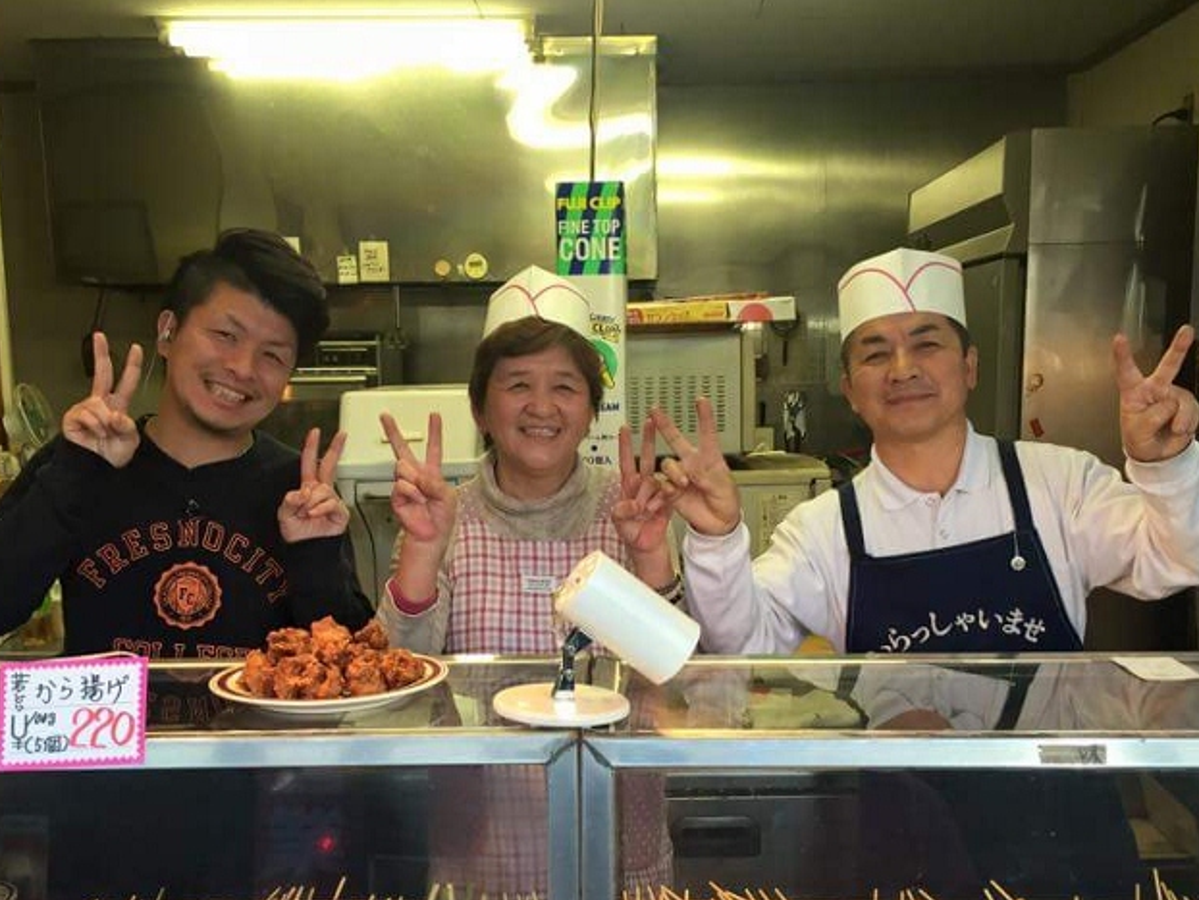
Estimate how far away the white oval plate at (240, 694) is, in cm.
133.8
